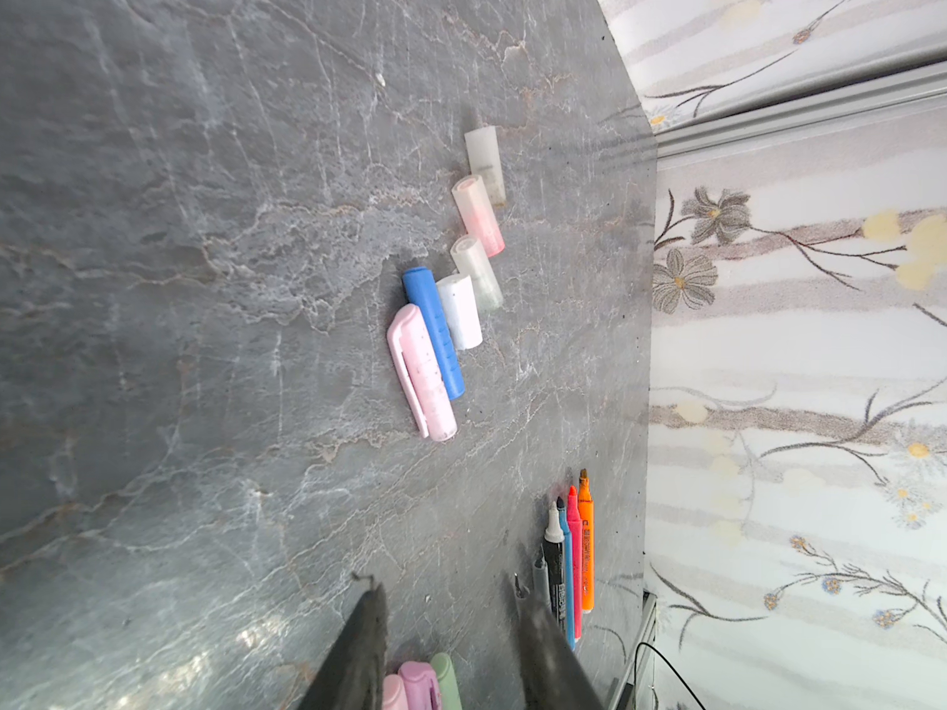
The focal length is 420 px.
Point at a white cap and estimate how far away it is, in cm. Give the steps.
Pixel: (455, 290)
Edges: (451, 275), (471, 347)
Size in the image = sqrt((471 - 451)^2 + (347 - 275)^2) = 75 px
Actual size ≈ 3.3 cm
Depth = focal length * actual size / size in the image = 420 * 3.3 / 75 = 18.5 cm
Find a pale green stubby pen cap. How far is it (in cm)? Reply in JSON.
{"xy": [443, 665], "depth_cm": 19.7}
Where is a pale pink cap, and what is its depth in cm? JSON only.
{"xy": [472, 201], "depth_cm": 19.9}
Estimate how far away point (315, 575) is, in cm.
14.4
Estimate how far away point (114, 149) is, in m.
0.094
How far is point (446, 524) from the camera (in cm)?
20.8
